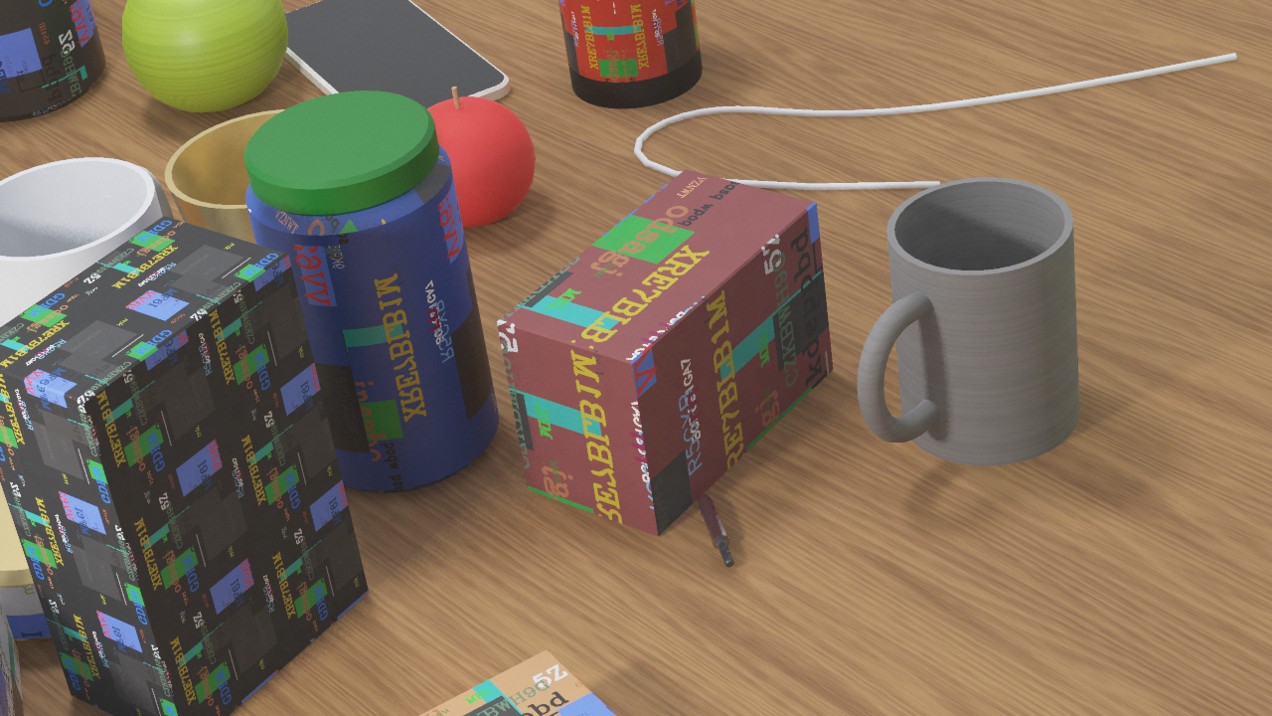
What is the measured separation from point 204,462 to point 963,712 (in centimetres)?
27.4

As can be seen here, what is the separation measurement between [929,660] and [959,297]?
0.453ft

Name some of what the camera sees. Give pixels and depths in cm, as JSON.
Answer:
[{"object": "plug", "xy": [715, 527], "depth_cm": 95.9}, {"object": "box", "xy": [668, 349], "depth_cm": 94.1}]

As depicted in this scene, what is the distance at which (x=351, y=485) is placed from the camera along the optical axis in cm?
101.1

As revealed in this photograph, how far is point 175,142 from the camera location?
4.223 ft

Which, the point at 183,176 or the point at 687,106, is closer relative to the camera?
the point at 183,176

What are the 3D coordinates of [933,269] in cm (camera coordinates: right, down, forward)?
(11.0, -3.3, 93.8)

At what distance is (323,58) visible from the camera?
132.7cm

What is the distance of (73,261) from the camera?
992 mm

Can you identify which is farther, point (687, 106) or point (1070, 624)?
point (687, 106)

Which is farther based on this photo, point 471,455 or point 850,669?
point 471,455

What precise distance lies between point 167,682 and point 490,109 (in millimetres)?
368

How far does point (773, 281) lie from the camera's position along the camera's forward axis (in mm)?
990

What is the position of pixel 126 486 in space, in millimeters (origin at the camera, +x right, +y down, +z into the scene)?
(-169, 43, 842)

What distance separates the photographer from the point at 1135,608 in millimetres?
901

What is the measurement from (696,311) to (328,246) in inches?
5.48

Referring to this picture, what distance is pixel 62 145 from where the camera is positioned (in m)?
1.300

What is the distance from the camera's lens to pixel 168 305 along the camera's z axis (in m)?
0.858
